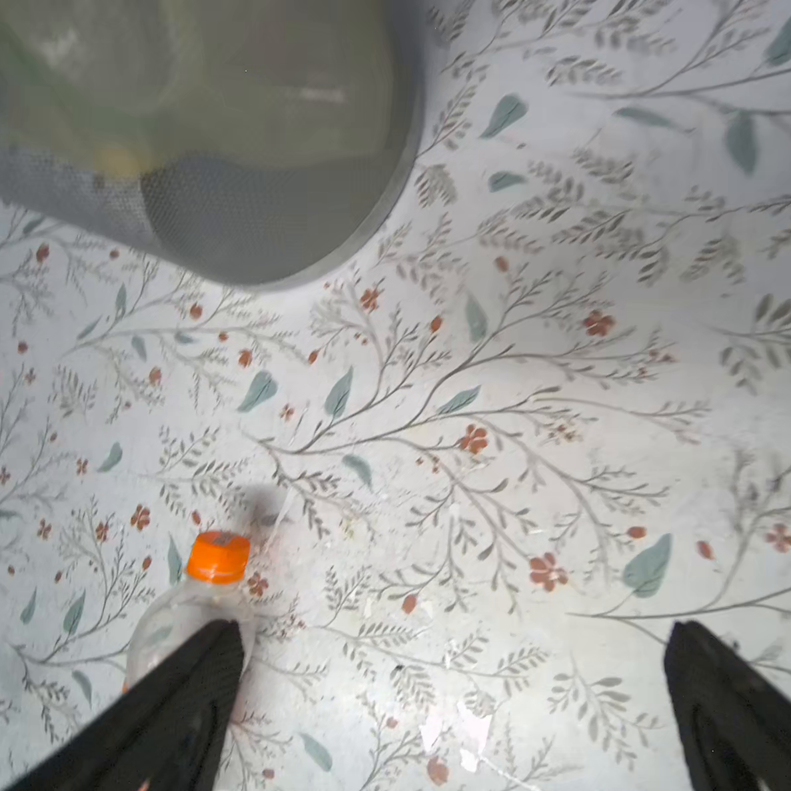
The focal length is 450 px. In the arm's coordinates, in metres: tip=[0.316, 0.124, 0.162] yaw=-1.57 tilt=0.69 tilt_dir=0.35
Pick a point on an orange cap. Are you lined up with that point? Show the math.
Orange cap: at (218, 559)
Going straight down, the gripper lands at: (538, 546)
Offset right in the image ≈ -0.169 m
Offset up in the image ≈ -0.008 m
Image right, in the arm's axes = (cos(yaw), sin(yaw)) = (cos(-1.57), sin(-1.57)) = (0.001, -1.000)
Image up, in the arm's axes = (-sin(yaw), cos(yaw)) = (1.000, 0.001)
Move = offset right * image right + offset up * image up = -0.169 * (0.001, -1.000) + (-0.008) * (1.000, 0.001) = (-0.008, 0.169) m
New position = tip + move = (0.316, 0.124) + (-0.008, 0.169) = (0.308, 0.293) m
Distance to move = sqrt((-0.008)^2 + 0.169^2) = 0.169 m
Lined up (within 0.02 m)? 0.169 >= 0.02, so no
